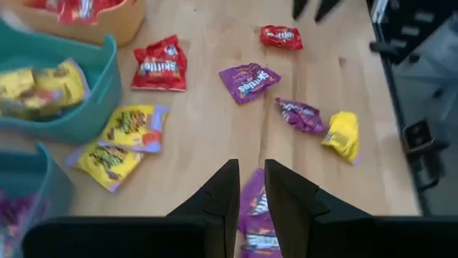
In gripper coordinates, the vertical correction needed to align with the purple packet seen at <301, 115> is 42 millimeters down.
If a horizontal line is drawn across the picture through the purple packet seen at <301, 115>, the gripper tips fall below it.
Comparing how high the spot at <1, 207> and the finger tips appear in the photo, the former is lower.
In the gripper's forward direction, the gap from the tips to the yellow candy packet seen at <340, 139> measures 213 millimeters.
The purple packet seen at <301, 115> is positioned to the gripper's right.
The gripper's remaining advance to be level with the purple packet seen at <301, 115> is 244 millimeters.
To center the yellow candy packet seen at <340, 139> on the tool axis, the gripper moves 147 millimeters to the right and 69 millimeters down.
